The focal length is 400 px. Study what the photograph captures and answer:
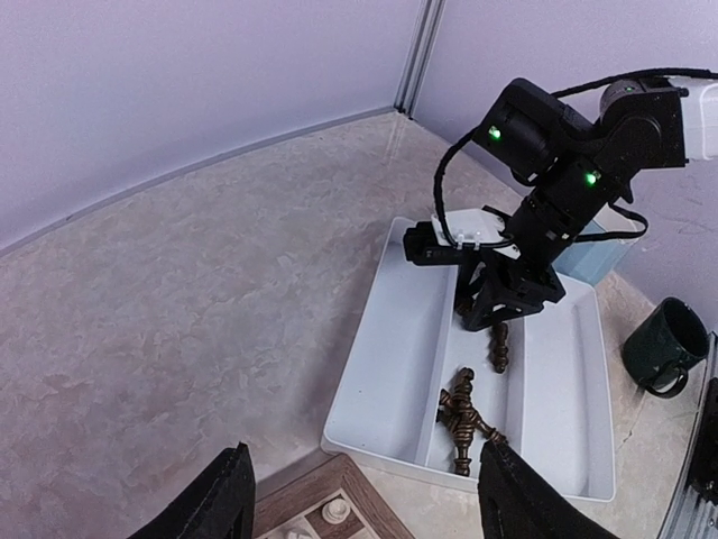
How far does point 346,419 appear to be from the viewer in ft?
1.02

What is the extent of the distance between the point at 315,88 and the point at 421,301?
0.40m

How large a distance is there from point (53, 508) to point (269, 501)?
0.18 m

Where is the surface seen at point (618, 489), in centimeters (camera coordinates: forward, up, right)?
(29.7, -22.0, 26.0)

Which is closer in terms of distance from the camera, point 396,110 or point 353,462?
point 353,462

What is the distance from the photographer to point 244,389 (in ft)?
1.03

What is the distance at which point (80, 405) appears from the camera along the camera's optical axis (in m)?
0.27

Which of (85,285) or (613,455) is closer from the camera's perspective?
(613,455)

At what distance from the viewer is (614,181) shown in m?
0.26

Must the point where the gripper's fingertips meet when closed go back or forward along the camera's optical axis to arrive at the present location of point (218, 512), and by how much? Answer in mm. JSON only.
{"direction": "back", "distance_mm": 25}

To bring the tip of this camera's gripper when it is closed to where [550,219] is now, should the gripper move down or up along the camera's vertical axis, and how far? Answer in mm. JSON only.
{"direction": "up", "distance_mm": 92}

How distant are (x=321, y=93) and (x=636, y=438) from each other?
670mm

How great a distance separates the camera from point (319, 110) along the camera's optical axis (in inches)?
25.33

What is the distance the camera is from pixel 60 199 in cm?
39.5

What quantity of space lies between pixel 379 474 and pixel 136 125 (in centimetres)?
47.1

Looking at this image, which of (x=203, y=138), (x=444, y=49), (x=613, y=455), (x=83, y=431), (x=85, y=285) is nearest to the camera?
(x=83, y=431)

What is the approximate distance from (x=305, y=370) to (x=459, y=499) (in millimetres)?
173

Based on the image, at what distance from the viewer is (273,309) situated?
0.37m

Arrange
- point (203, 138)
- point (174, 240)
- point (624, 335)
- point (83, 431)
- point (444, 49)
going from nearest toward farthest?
point (83, 431)
point (174, 240)
point (624, 335)
point (203, 138)
point (444, 49)

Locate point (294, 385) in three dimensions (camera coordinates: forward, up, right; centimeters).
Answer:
(32.6, -9.9, -5.6)

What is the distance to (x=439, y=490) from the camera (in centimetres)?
28.5

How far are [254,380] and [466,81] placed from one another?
2.069 ft

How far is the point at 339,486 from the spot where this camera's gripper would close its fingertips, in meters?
0.19

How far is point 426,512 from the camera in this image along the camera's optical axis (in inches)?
10.64

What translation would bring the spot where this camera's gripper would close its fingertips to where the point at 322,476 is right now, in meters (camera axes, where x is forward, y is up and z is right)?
(0.162, -0.096, -0.028)

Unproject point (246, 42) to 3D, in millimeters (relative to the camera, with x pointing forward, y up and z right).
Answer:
(450, 300, -150)

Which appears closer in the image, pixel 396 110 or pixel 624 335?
pixel 624 335
